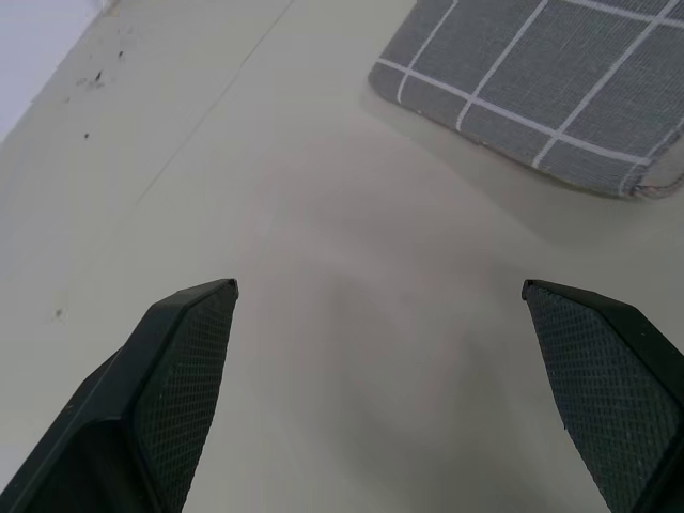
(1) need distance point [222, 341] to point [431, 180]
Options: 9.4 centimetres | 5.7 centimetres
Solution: 9.4 centimetres
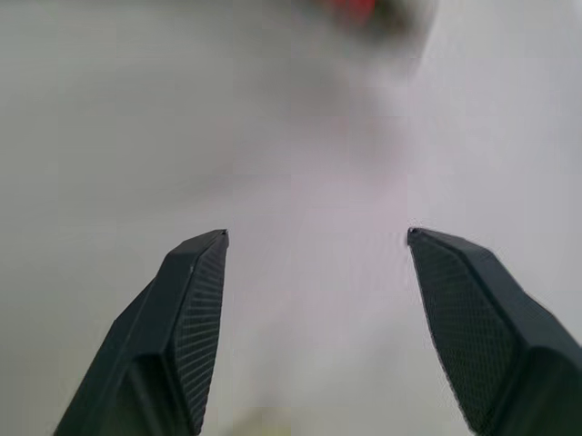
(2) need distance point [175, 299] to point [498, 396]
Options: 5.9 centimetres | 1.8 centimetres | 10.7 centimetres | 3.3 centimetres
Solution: 5.9 centimetres
